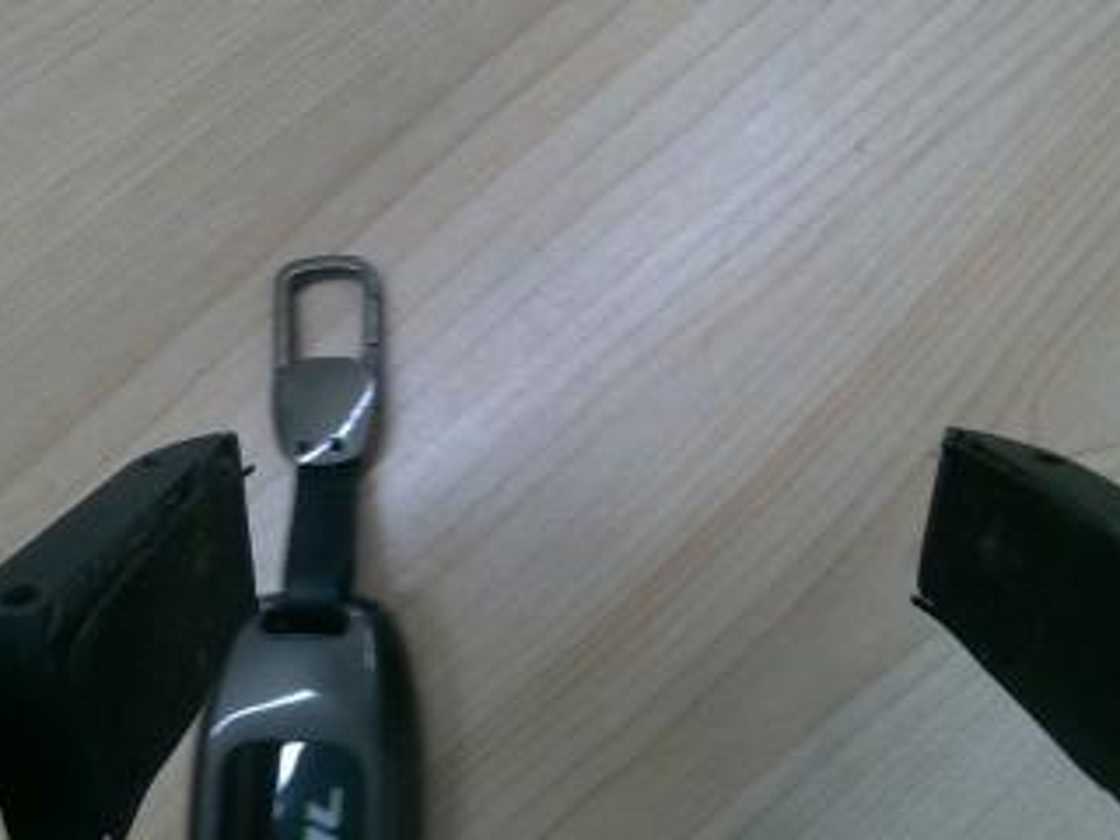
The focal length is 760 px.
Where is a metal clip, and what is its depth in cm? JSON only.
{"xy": [327, 390], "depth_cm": 14.6}
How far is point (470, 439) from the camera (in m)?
0.150
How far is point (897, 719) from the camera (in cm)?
13.7
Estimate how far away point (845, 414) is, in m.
0.145
